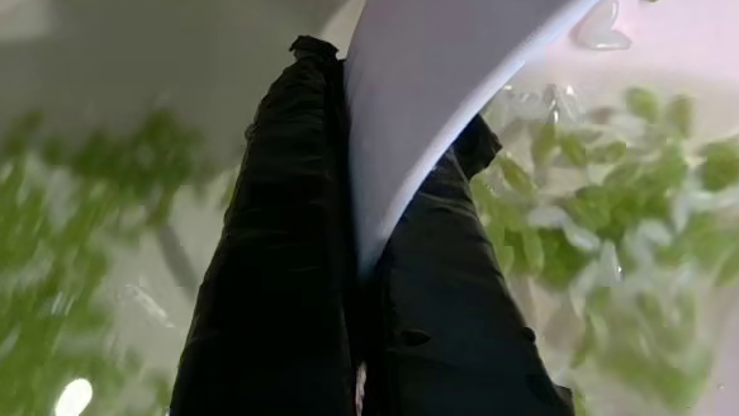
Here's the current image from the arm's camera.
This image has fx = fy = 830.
How far is the spot at pixel column 431, row 396 from where the picture was taken? Answer in a sentence. Measured from the camera, the spot at pixel column 431, row 396 is 8 cm away.
Please report the distance between the lens and the spot at pixel column 593, row 76. Answer in a sentence. The camera is separated from the spot at pixel column 593, row 76 by 17 cm.
Pick the nearer of the spot at pixel column 691, row 268 and the spot at pixel column 460, row 360. Answer in a sentence. Of the spot at pixel column 460, row 360 and the spot at pixel column 691, row 268, the one nearer the lens is the spot at pixel column 460, row 360.
Say the depth of the spot at pixel column 726, row 66. Answer in a sentence. Along the camera's viewing axis, the spot at pixel column 726, row 66 is 17 cm out.
